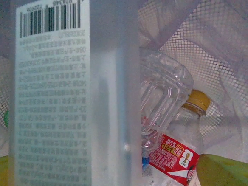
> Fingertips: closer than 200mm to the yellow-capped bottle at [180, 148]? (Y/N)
Y.
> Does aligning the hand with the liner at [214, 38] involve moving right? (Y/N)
Y.
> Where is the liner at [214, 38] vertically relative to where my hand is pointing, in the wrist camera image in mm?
up 59
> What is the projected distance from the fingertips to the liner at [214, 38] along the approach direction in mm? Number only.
69
